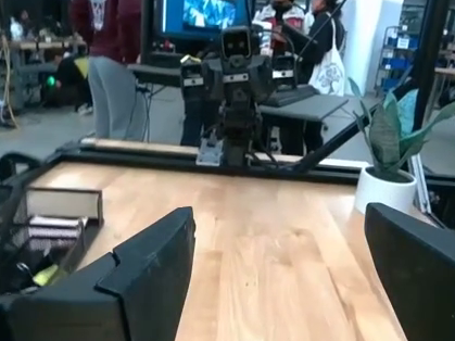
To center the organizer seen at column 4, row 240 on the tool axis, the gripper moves 10 in left and 6 in down.
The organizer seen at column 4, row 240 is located 14 in from the end effector's fingertips.
